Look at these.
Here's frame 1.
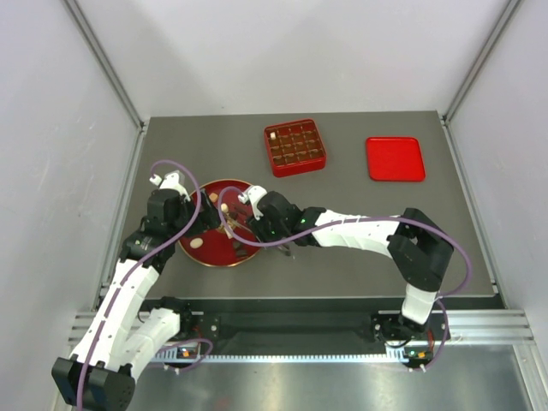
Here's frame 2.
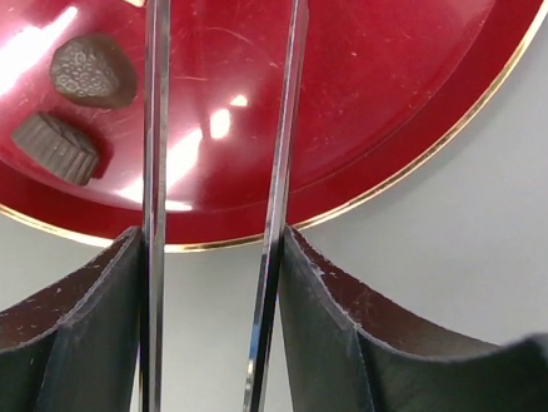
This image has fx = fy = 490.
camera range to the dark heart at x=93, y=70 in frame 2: 19.1 cm.
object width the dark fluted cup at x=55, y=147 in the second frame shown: 2.0 cm.
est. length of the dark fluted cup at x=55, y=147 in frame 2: 3.4 cm.
